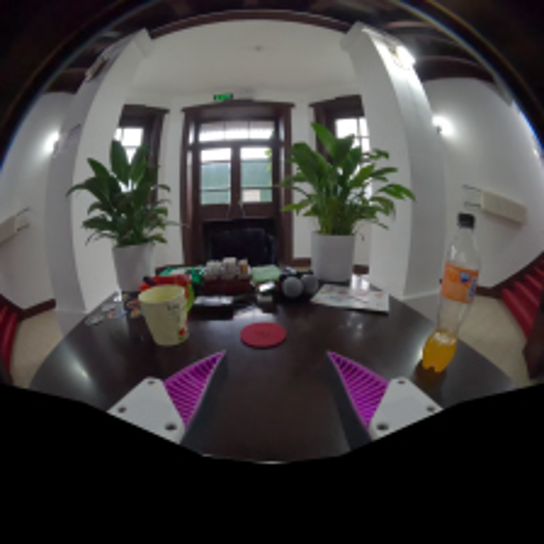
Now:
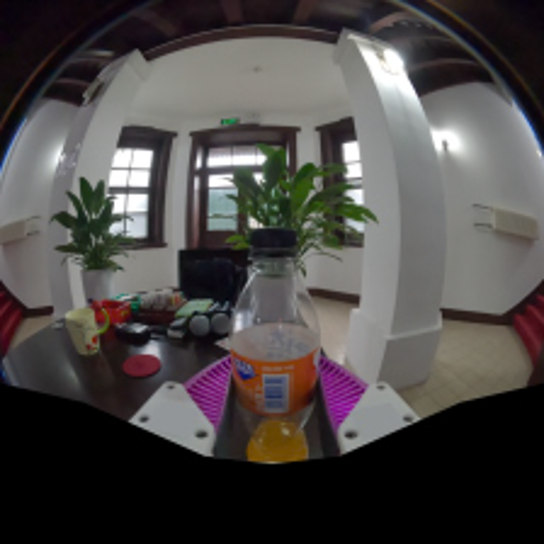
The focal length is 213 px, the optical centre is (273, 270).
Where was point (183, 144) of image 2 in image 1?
[175, 120]
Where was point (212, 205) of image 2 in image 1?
[205, 179]
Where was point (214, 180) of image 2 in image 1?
[207, 155]
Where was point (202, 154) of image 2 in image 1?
[194, 129]
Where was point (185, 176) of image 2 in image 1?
[178, 151]
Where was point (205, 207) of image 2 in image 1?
[198, 182]
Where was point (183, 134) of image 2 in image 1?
[175, 110]
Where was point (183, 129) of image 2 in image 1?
[175, 105]
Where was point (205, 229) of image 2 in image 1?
[198, 203]
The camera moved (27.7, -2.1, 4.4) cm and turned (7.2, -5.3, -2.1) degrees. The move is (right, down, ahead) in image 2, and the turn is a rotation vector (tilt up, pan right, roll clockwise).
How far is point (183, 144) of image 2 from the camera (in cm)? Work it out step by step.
In image 1: (175, 120)
Lens distortion: too large to triangulate
Estimated depth ≈ 307.0 cm
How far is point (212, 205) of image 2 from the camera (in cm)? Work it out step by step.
In image 1: (205, 179)
Lens distortion: too large to triangulate
Estimated depth ≈ 362.8 cm
